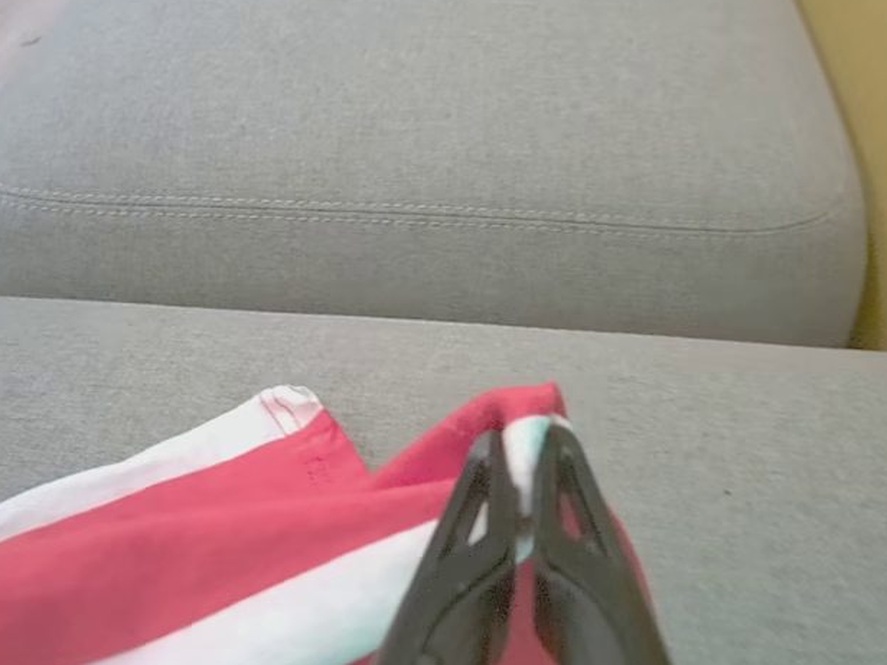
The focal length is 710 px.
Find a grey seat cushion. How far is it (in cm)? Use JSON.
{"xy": [421, 90], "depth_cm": 40.6}
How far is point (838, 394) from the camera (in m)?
0.28
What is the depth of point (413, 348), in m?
0.29
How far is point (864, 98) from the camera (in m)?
0.46
